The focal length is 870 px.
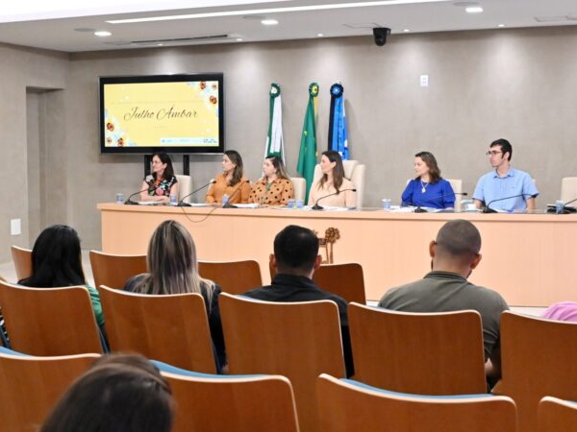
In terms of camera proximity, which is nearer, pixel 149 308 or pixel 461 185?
pixel 149 308

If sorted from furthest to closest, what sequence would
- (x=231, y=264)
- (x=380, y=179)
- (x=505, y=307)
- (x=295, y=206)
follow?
(x=380, y=179) > (x=295, y=206) > (x=231, y=264) > (x=505, y=307)

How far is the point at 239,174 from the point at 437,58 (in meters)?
2.63

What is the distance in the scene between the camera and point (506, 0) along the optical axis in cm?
758

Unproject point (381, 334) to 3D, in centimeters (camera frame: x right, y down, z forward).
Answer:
(31, 39, 286)

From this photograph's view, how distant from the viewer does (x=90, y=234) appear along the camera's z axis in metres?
11.7

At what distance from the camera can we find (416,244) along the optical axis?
286 inches

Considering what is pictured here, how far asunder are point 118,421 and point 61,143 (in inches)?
433

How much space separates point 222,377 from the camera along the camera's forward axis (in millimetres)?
1931

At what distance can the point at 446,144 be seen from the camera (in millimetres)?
9744

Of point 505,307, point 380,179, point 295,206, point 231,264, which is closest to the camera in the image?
point 505,307

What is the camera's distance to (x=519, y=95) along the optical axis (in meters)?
9.41

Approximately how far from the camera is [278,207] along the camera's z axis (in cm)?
784

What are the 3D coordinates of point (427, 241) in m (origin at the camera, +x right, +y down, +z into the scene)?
(1.16, 0.21, 7.25)

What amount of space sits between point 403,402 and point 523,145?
8105 mm

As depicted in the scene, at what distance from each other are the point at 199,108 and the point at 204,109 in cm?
7

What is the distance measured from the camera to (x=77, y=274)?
3.86 m

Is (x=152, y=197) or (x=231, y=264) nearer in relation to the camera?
(x=231, y=264)

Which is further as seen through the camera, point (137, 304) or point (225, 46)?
point (225, 46)

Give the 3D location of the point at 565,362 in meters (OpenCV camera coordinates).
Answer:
(0.87, 0.46, 2.72)

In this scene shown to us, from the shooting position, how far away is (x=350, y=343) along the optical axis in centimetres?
322

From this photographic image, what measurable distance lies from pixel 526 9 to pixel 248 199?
3.26 metres

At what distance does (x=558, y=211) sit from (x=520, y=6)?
206cm
